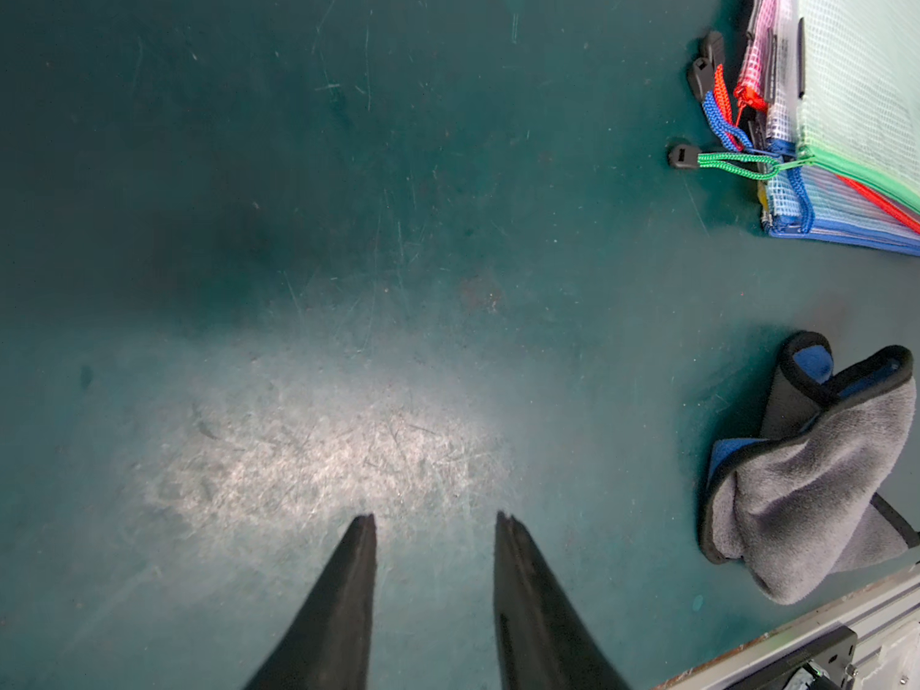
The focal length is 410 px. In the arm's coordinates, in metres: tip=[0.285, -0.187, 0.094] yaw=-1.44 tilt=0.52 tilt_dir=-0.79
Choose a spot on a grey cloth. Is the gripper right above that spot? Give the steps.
Grey cloth: at (795, 515)
Going straight down, the gripper lands at: (360, 414)
Gap right in the image ≈ 0.268 m
Gap up in the image ≈ -0.098 m
Image right, in the arm's axes = (cos(yaw), sin(yaw)) = (cos(-1.44), sin(-1.44)) = (0.130, -0.991)
Image up, in the arm's axes = (-sin(yaw), cos(yaw)) = (0.991, 0.130)
Move = gap right * image right + gap up * image up = 0.268 * (0.130, -0.991) + (-0.098) * (0.991, 0.130) = (-0.062, -0.278) m
Target = tip + move = (0.285, -0.187) + (-0.062, -0.278) = (0.223, -0.465) m
Distance to move = sqrt((-0.062)^2 + (-0.278)^2) = 0.285 m
Lined up (within 0.02 m)? 0.285 >= 0.02, so no
